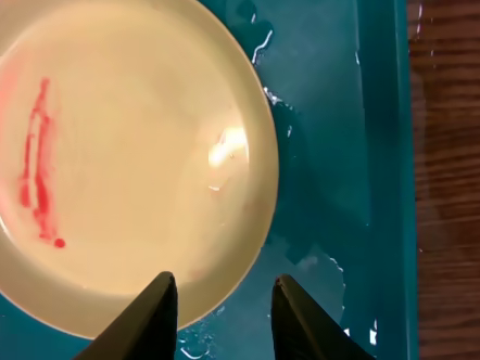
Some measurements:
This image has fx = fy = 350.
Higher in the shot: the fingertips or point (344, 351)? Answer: the fingertips
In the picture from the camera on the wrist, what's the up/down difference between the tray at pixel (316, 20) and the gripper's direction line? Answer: up: 6 cm
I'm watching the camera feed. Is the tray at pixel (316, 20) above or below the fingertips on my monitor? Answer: above
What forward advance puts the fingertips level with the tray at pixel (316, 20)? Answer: 10 cm
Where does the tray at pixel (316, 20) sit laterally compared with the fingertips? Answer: right: 4 cm
